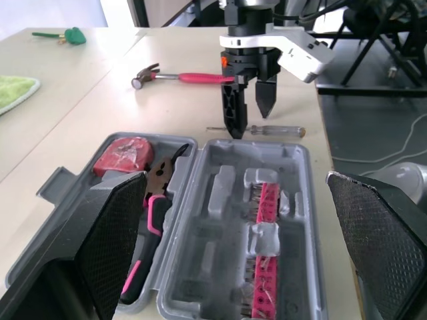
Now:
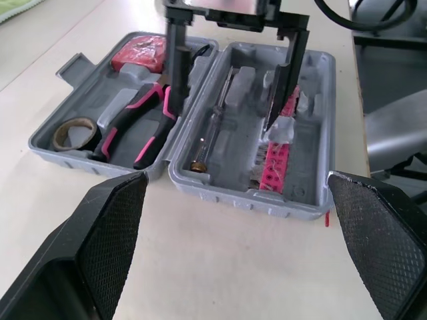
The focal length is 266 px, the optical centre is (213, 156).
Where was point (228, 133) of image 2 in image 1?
[214, 245]
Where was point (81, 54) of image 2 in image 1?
[62, 168]
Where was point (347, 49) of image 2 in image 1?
[320, 136]
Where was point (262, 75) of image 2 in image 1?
[242, 172]
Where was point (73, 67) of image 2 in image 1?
[54, 183]
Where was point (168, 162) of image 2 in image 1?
[156, 292]
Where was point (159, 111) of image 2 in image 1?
[144, 223]
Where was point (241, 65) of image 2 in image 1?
[221, 164]
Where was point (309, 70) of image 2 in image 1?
[286, 160]
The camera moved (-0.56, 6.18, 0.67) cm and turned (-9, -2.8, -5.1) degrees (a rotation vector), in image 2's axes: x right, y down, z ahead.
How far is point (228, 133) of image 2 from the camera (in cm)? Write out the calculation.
Same point in image 1: (214, 245)
Lens distortion: small
Without the rotation = (214, 245) rotated by (9, 2.8, 5.1) degrees = (221, 201)
Disparity in y = 201 - 133 = 68 px
Pixels from centre = 201 - 156 = 45 px
Depth = (focal length * move down - pixels from centre * move ahead) / disparity = (266 * 6.18 - 45 * 0.67) / 68 = (1643.88 - 30.15) / 68 = 1613.73 / 68 = 23.7 cm
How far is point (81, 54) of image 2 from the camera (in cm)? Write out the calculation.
Same point in image 1: (62, 168)
Lens distortion: small
Without the rotation = (62, 168) rotated by (9, 2.8, 5.1) degrees = (79, 114)
Disparity in y = 114 - 54 = 60 px
Pixels from centre = 114 - 156 = -42 px
Depth = (focal length * move down - pixels from centre * move ahead) / disparity = (266 * 6.18 - (-42) * 0.67) / 60 = (1643.88 - (-28.14)) / 60 = 1672.02 / 60 = 27.9 cm
